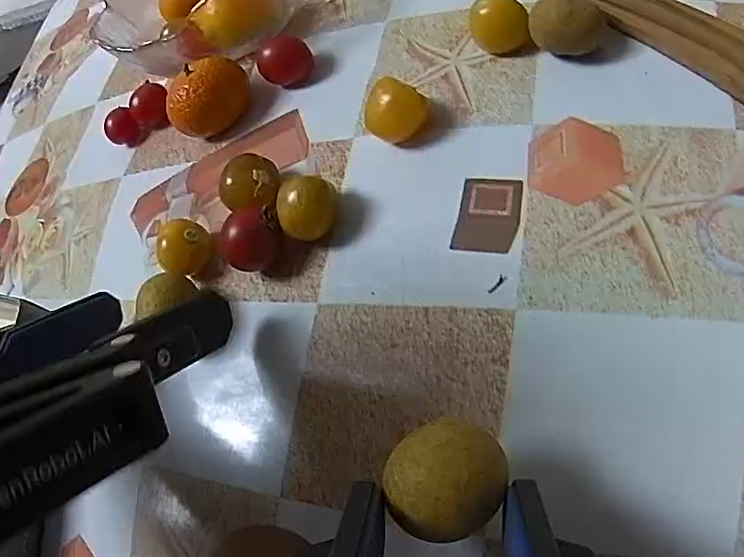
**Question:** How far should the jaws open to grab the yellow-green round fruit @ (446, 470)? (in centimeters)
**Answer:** 2.7 cm

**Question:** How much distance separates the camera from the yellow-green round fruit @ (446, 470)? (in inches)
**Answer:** 4.5 in

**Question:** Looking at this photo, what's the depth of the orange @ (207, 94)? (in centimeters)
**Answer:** 20.2 cm

